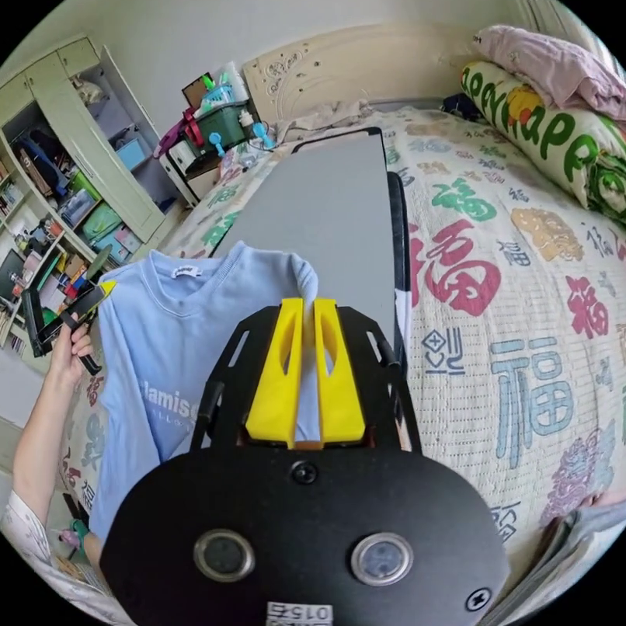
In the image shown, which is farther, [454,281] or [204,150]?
[204,150]

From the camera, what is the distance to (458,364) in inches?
16.70

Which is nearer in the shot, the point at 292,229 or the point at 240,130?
the point at 292,229

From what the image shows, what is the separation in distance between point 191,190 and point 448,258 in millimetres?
3453

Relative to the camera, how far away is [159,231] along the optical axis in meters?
3.234

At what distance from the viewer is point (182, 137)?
6.660 ft

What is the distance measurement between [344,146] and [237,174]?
3.144ft

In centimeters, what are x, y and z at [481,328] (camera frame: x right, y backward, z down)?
(41.4, -44.4, 3.8)

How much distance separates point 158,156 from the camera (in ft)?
6.888

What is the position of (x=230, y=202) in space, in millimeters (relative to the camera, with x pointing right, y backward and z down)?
(-540, -1269, -730)

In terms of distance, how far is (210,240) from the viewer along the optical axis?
3.442ft

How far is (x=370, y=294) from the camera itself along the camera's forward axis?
569 millimetres

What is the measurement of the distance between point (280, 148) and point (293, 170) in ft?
2.475

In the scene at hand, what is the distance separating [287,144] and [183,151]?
1.642 metres

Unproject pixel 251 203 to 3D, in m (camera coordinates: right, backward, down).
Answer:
(-0.350, -1.131, -0.631)

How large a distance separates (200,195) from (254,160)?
1197 mm

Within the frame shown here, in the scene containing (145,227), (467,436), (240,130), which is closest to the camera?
(467,436)

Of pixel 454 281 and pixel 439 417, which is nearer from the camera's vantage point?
pixel 439 417

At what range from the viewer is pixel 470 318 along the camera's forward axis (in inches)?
18.37

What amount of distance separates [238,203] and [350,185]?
69.9 centimetres

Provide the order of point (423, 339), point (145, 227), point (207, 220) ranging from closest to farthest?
point (423, 339), point (207, 220), point (145, 227)

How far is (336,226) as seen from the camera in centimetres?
76.4

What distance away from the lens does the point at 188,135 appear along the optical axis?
77.51 inches
